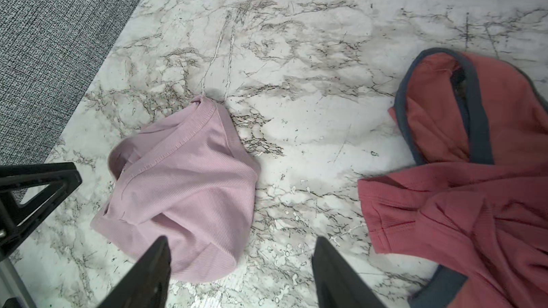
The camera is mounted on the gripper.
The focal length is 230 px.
How far forward is the red garment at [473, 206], measured from the fingertips along where the gripper points (centimetres)? Answer: It's 6.8 centimeters.
from the fingertips, is the cloth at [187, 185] under 40 centimeters away Answer: yes
